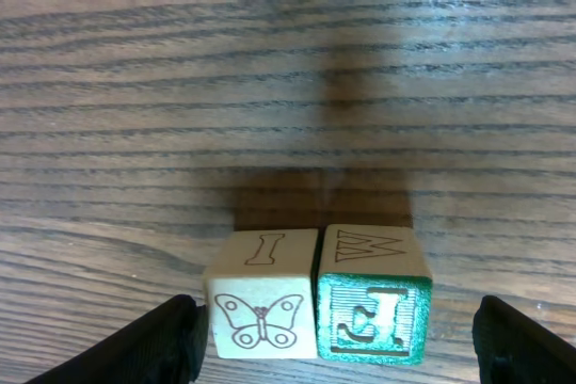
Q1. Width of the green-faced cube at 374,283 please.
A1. 1.2 in.

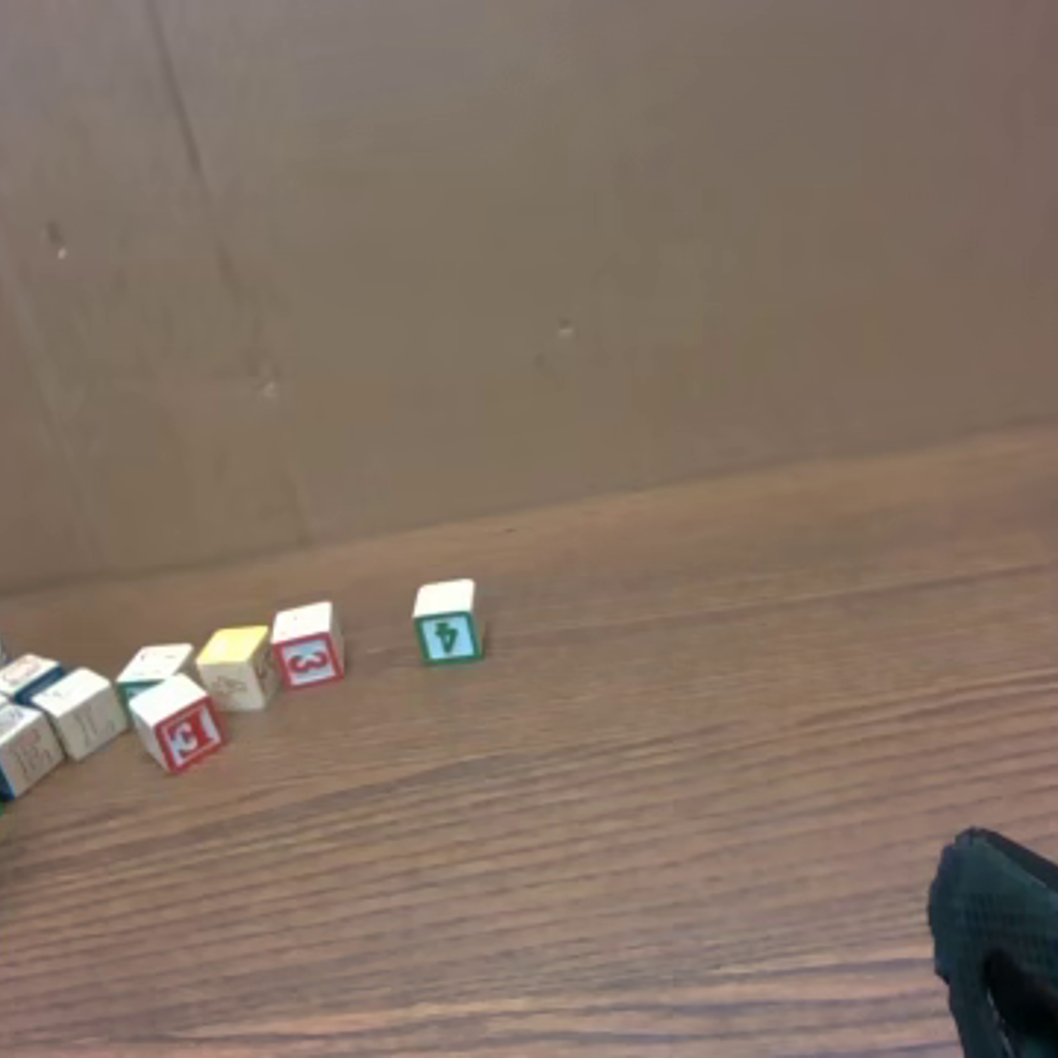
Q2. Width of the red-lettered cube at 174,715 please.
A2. 1.3 in.

